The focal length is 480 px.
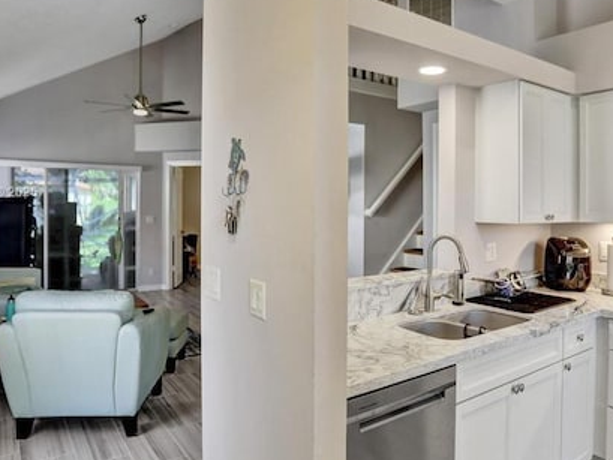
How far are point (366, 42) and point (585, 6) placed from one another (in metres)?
2.20

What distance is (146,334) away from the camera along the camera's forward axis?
330 centimetres

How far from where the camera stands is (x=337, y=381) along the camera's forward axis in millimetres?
1491

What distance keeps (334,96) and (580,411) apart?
240 centimetres

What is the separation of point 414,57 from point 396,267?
11.6 feet

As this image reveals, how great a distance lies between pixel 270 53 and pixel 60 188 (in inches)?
290

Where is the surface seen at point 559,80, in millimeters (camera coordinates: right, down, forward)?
(1656, -981, 3015)

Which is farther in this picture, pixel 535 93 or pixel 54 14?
pixel 54 14

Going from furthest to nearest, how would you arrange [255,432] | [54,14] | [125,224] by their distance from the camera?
[125,224], [54,14], [255,432]

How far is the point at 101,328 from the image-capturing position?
317 centimetres

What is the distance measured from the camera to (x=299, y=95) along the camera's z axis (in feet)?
4.72

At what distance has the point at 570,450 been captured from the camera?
266 cm

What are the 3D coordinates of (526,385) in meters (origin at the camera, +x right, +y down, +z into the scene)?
(1.07, 0.75, 2.35)

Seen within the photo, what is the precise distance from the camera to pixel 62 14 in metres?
4.33

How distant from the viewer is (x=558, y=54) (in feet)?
10.5

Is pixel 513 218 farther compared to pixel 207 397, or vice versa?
pixel 513 218

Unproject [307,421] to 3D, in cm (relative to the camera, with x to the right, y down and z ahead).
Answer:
(1, 56, 146)

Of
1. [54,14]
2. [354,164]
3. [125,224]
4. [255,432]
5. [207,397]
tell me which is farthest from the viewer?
[125,224]

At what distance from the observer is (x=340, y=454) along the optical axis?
4.95 feet

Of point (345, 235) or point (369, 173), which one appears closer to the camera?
point (345, 235)

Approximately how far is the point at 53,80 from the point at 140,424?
20.4ft

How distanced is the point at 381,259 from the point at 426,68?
3370 millimetres

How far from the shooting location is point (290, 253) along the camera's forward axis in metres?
1.50
